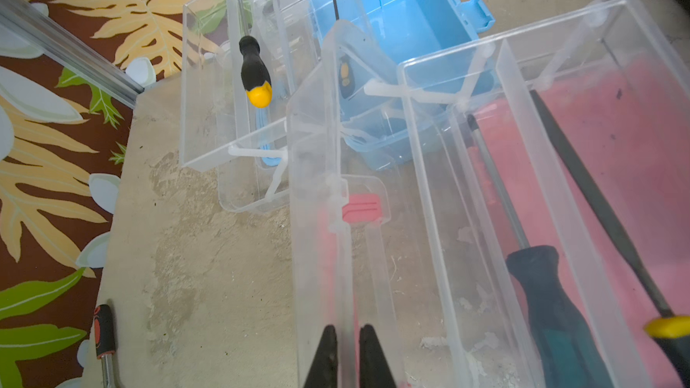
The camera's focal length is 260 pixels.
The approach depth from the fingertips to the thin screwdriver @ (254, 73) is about 21.1 centimeters.
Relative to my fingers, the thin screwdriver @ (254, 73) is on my left.
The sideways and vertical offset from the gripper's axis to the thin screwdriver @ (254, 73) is 9.3 centimeters to the left and 7.3 centimeters up.
